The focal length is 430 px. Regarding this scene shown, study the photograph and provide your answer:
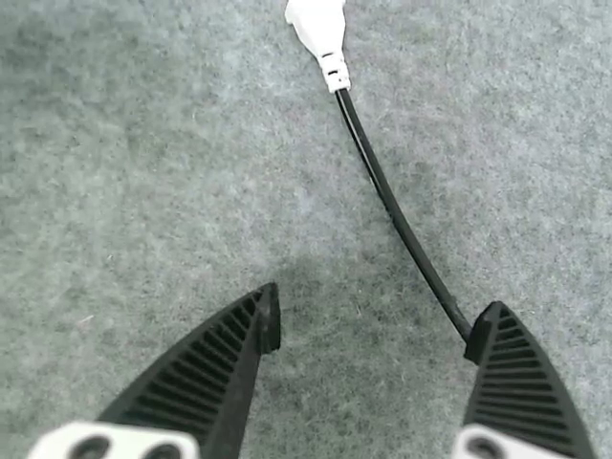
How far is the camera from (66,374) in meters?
0.133

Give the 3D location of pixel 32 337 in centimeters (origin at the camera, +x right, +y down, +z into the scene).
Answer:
(-8.2, 3.4, 13.3)

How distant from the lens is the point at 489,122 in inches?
7.78

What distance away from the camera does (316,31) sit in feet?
0.555

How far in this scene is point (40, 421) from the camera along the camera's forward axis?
0.129m

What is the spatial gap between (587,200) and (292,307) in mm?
153

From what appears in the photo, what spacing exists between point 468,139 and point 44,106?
16.7cm

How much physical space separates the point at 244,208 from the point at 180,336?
0.049 m

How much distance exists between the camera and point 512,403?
8.7 cm

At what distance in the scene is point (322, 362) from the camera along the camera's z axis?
0.157 metres

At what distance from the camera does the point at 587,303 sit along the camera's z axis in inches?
7.71

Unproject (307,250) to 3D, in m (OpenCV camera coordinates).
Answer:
(0.002, 0.009, 0.163)

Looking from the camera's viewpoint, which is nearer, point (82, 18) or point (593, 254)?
point (82, 18)

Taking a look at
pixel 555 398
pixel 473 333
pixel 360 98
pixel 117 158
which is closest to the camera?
pixel 555 398

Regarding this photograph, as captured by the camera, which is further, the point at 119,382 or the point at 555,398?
the point at 119,382

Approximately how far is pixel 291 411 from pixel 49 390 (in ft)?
0.251

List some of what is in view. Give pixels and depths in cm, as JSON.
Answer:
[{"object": "plug", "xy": [316, 23], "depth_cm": 16.9}]

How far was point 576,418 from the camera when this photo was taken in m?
0.082
